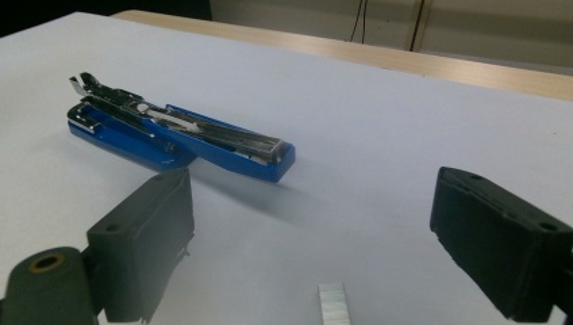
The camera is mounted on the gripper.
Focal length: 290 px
Pixel (430, 19) sits 119.7 cm from the camera.
Between pixel (537, 14) and pixel (277, 306), the one closer to the camera is pixel (277, 306).
Pixel (52, 69) lies at roughly 35.4 cm from the camera.
